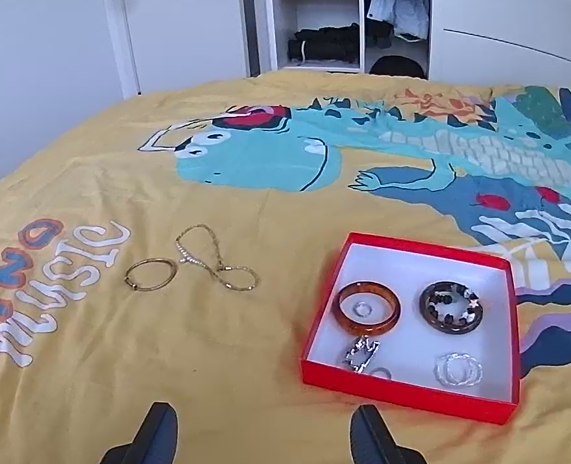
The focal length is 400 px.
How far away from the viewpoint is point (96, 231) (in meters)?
0.586

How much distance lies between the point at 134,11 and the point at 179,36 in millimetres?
383

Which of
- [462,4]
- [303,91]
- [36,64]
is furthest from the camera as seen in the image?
[36,64]

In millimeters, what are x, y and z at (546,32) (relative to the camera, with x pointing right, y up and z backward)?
(1094, 909, -1282)

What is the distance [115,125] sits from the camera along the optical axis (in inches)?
42.27

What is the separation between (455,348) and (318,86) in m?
0.994

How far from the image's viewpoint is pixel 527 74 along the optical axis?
55.34 inches

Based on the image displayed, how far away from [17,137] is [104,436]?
188.9 cm

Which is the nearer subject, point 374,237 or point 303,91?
point 374,237

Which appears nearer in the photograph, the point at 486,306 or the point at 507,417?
the point at 507,417

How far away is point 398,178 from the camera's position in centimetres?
67.6

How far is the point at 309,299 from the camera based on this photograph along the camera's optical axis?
0.445 metres

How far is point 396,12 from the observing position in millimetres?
1455

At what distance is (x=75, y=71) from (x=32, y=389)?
2.212 meters

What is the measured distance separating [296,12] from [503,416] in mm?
2069

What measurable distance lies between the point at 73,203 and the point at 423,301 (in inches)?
24.28

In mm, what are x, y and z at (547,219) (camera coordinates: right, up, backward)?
(432, 41, -561)

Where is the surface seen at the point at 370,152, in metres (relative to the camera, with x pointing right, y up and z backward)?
(0.165, 0.158, -0.765)

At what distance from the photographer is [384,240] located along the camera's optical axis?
1.583 ft

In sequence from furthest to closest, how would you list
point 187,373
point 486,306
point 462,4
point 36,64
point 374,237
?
point 36,64
point 462,4
point 374,237
point 486,306
point 187,373

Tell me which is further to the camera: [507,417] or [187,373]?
[187,373]

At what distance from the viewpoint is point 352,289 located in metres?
0.451

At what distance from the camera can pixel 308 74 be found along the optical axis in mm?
1276
